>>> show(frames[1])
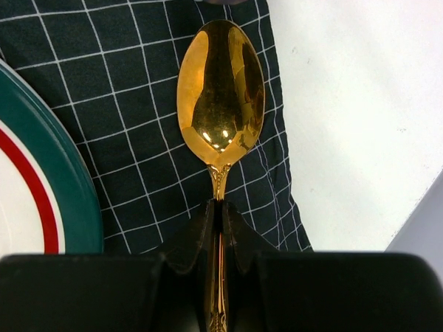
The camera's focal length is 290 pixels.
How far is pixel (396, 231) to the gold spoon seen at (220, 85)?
0.228 m
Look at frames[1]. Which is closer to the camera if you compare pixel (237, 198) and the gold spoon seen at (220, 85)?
the gold spoon seen at (220, 85)
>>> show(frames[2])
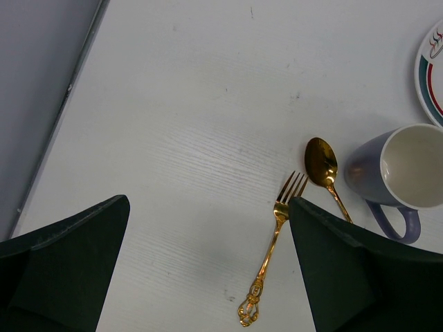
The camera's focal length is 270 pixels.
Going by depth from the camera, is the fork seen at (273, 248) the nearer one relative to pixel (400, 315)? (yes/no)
no
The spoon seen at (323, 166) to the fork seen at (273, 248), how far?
0.119 m
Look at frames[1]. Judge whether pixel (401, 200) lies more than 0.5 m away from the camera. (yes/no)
no
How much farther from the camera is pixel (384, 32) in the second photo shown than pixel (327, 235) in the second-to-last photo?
0.148 m
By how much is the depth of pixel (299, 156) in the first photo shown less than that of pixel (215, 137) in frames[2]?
0.167 m
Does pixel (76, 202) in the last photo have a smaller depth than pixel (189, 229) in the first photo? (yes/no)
no
